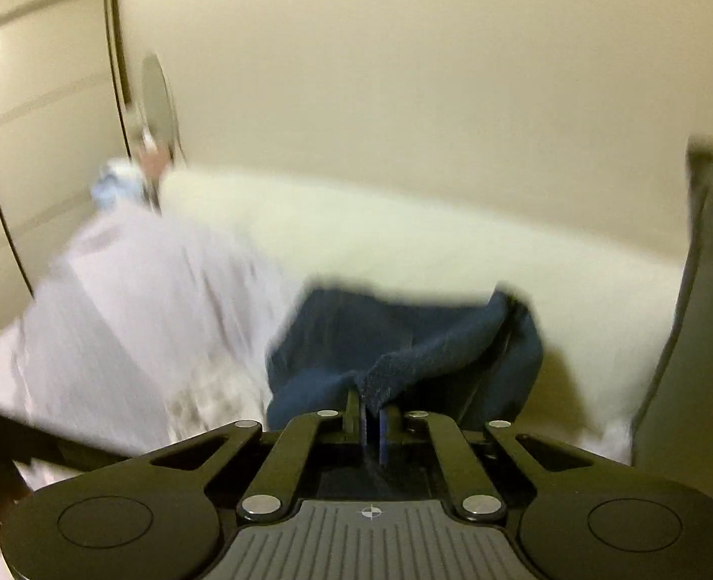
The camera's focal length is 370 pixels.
Which is the far one, the spot at 649,342 or the spot at 521,253? Answer in a sentence.
Between the spot at 649,342 and the spot at 521,253, the more distant from the lens is the spot at 521,253.
Depth estimate for the spot at 484,269, please. Use inches. Answer in a sentence.
From the look of it, the spot at 484,269 is 19.1 inches from the camera.
Is the gap between the camera and the spot at 420,14 smaller than 10 inches?
no
Which is the far one, the spot at 178,499 or the spot at 488,88? Answer in a sentence.
When the spot at 178,499 and the spot at 488,88 are compared by camera distance, the farther is the spot at 488,88.
